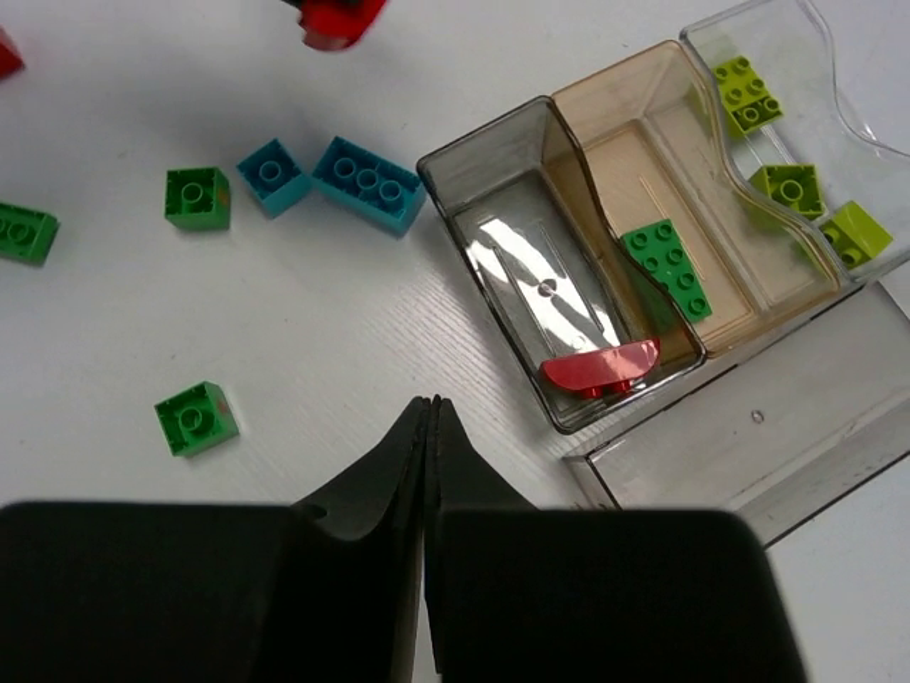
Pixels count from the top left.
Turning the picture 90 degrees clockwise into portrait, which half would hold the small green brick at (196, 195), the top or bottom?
Top

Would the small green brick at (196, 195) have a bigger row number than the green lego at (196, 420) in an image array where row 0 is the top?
No

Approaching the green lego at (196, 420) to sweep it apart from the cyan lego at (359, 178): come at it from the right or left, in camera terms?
Right

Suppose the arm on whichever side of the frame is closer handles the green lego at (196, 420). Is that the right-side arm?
No

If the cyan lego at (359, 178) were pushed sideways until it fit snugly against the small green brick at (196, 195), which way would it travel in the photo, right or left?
Left

